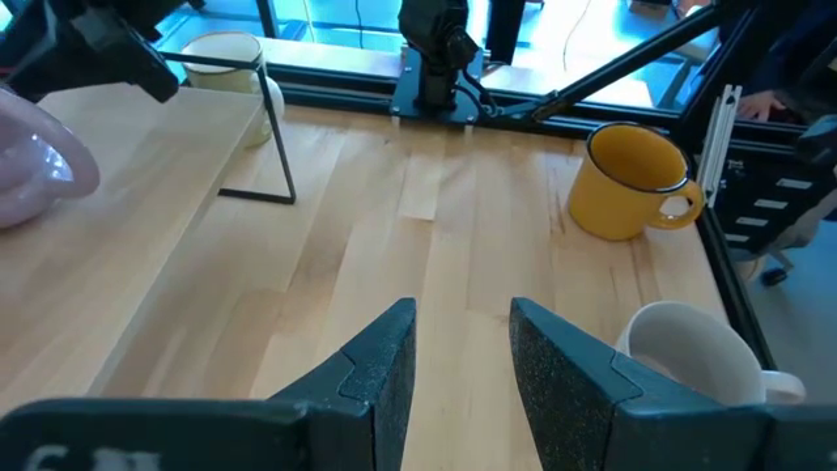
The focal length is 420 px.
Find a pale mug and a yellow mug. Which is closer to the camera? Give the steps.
Pale mug: at (675, 339), depth ~ 37.0 cm
Yellow mug: at (634, 168), depth ~ 50.9 cm
Depths: 37.0 < 50.9
Closer to the camera: pale mug
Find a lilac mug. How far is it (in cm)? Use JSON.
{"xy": [47, 164], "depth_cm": 29.3}
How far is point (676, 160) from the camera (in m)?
0.469
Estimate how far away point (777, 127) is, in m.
0.638
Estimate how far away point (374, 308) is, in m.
0.443
